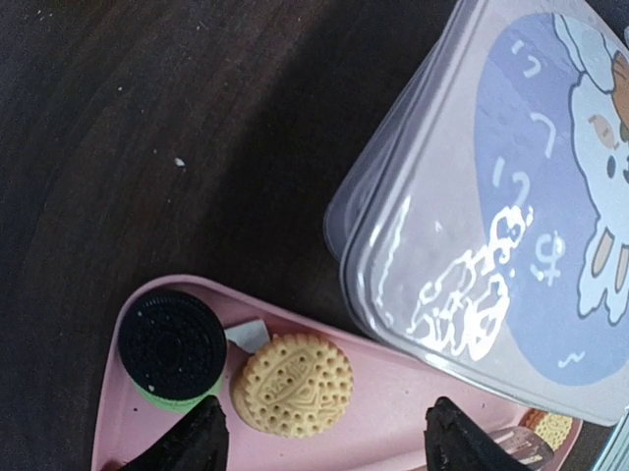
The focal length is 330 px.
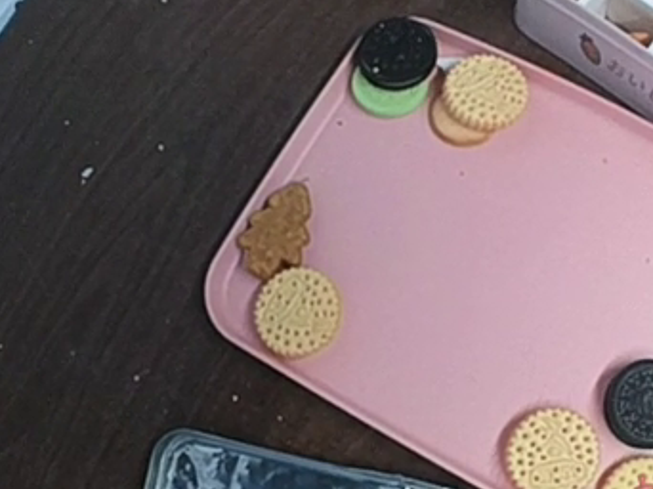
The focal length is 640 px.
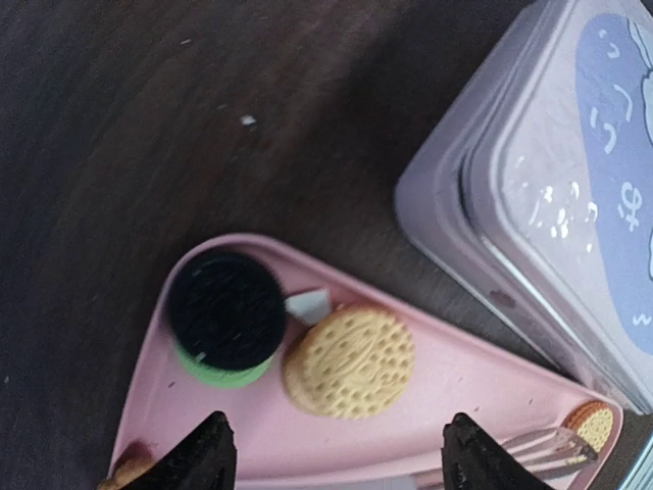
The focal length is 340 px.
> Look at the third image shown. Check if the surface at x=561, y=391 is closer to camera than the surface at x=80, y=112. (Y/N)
N.
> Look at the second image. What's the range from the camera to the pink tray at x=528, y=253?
330 millimeters.
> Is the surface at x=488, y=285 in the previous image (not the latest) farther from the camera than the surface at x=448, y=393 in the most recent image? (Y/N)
Y.
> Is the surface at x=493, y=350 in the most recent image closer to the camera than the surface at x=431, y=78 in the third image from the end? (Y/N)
N.
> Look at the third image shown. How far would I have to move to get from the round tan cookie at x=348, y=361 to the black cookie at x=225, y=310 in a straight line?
50 millimeters.
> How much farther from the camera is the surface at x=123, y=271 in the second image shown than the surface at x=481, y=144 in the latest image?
300 millimeters.
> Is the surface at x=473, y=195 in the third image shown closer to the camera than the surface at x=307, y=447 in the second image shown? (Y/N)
Y.
